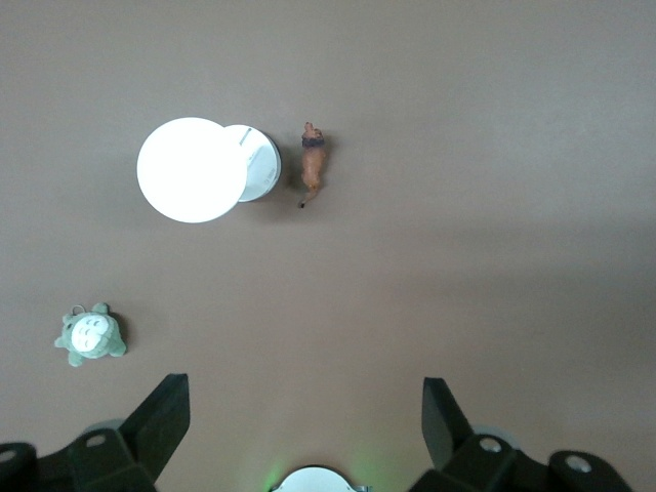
The surface at (299, 308) sits 689 millimeters from the camera.
Looking at the surface at (153, 421) and the surface at (96, 41), the camera sits closer to the surface at (153, 421).
The camera sees the surface at (539, 309) at a depth of 675 millimeters.
The camera is separated from the surface at (593, 324) by 676 millimeters.
In this image, the depth of the surface at (69, 366) is roughly 725 millimeters.
Measured point to point, the surface at (539, 309) and the surface at (299, 308) are 411 millimeters apart.
The camera depth at the surface at (607, 425) is 706 millimeters.
